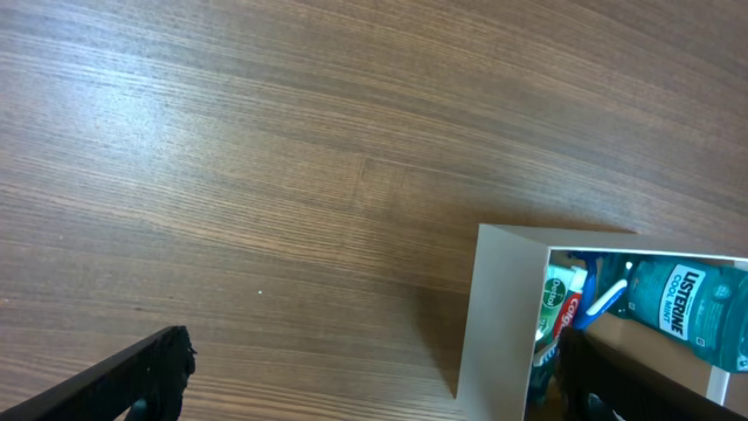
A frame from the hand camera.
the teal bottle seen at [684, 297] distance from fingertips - 12.9 in.
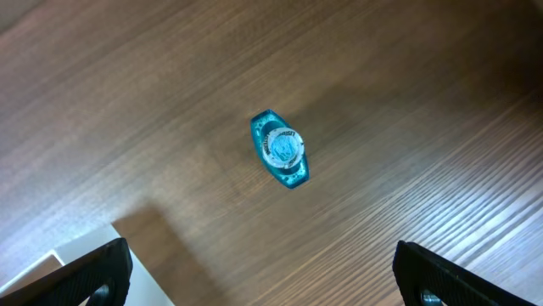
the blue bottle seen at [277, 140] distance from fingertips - 4.8 in.
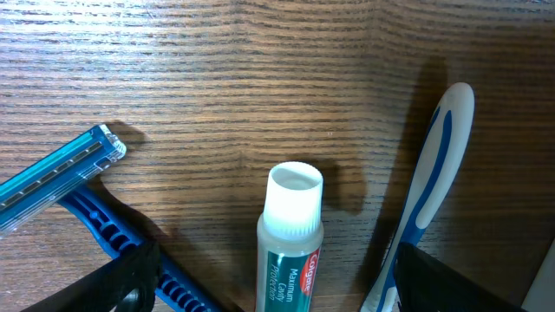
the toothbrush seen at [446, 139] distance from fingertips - 2.6 in.
